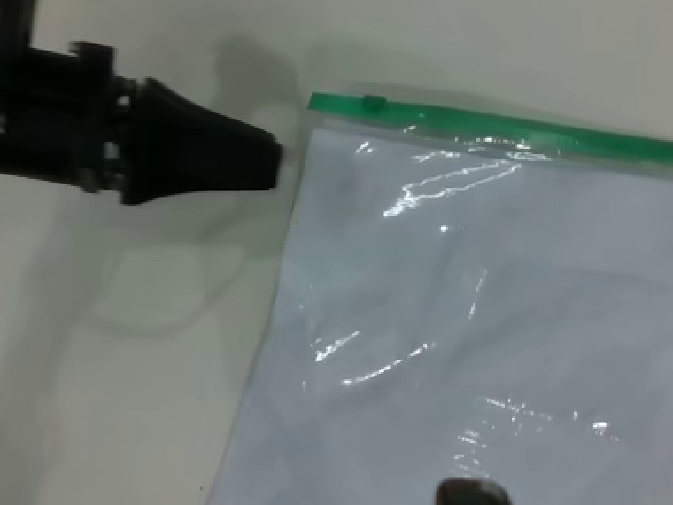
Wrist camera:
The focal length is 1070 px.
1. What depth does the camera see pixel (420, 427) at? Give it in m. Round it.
Approximately 0.46 meters.
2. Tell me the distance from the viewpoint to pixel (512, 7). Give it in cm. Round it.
Around 51 centimeters.
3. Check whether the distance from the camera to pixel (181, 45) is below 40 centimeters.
No.
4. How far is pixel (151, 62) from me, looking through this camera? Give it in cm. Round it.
That's 68 centimeters.
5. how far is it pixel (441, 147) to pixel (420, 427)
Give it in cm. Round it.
~13 centimeters
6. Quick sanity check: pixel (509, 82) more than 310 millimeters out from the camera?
Yes.
